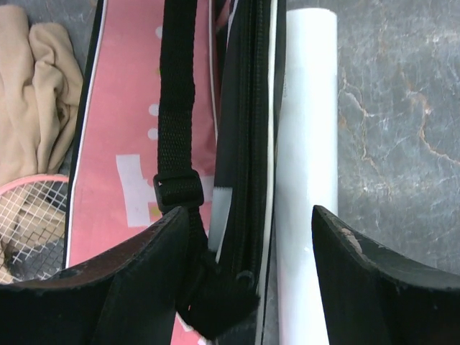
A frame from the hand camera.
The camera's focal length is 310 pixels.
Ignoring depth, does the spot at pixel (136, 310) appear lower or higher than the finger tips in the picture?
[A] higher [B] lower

B

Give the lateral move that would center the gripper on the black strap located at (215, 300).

left 1.3 cm

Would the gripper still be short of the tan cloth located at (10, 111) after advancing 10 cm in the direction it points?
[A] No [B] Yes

B

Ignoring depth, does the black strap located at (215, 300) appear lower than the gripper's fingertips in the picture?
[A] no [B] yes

B

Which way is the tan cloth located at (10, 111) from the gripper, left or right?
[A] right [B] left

B

